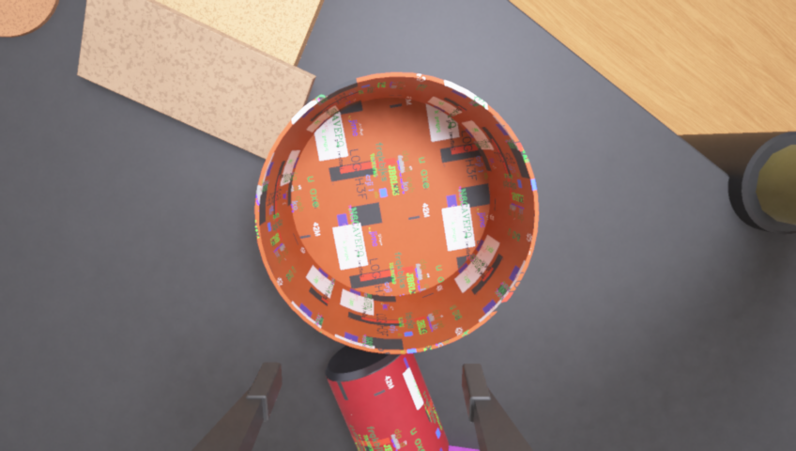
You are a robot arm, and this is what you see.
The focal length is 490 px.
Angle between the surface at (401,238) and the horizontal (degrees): 0
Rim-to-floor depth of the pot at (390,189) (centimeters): 11
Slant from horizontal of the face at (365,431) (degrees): 31
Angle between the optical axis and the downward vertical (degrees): 10
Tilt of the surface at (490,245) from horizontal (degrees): 89
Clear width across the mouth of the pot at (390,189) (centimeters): 18
